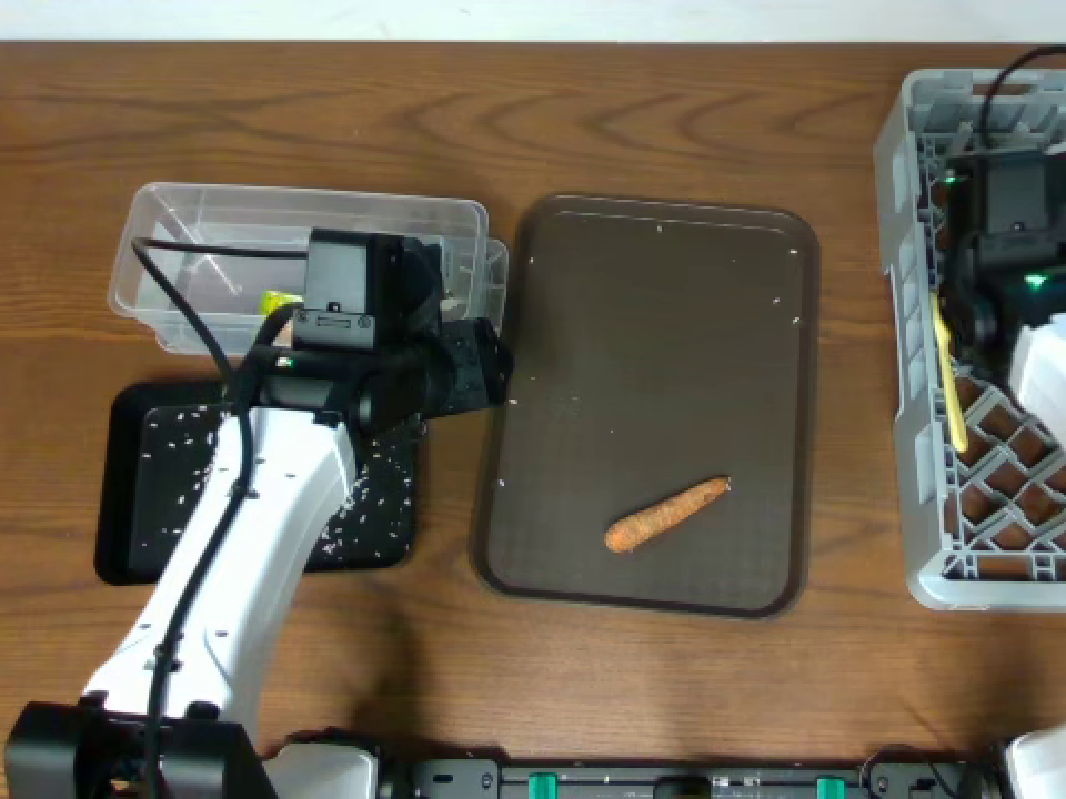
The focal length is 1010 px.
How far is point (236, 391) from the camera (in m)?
0.55
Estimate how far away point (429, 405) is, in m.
0.71
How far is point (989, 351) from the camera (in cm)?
62.7
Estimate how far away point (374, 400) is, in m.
0.58
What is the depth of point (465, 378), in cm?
72.2
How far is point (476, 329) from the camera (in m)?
0.72
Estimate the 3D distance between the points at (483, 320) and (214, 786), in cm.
40.8
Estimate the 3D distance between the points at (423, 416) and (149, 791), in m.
0.32
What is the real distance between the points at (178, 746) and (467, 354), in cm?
36.6
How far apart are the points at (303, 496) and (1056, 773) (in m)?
0.48
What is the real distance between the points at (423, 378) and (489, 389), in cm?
5.5
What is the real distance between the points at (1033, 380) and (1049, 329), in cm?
3.0
